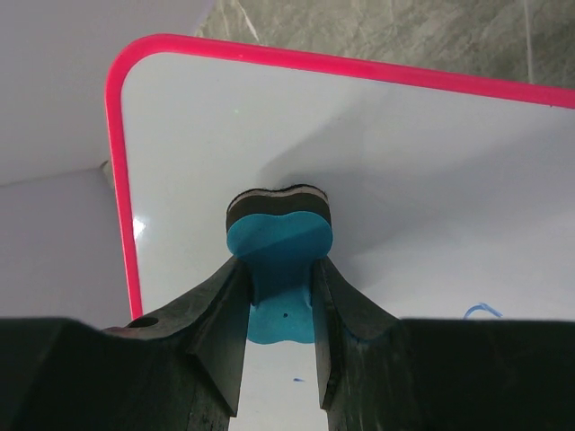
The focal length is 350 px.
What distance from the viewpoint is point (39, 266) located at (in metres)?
0.652

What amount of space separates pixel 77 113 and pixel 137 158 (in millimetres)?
420

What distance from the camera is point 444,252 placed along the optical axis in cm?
15.2

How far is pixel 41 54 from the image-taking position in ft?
1.092

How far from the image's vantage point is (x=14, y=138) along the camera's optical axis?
18.86 inches

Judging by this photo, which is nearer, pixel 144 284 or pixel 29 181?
pixel 144 284

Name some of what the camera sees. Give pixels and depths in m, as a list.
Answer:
- blue eraser [278, 260]: 0.132 m
- blue scribble [481, 306]: 0.159 m

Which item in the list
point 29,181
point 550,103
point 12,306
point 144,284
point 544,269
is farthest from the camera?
point 29,181

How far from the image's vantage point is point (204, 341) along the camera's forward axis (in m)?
0.069

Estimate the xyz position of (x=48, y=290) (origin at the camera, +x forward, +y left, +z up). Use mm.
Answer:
(652, 461, -143)

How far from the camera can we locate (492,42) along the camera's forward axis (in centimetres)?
20.4

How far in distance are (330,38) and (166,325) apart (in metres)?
0.263

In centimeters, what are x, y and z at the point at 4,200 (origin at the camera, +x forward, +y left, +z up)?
(64.4, 53.5, 2.4)

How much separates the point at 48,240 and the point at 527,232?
77.5cm

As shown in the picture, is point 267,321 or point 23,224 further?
point 23,224

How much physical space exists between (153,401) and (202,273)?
0.115m

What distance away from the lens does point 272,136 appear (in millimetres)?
139

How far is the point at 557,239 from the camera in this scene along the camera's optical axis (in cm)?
14.4
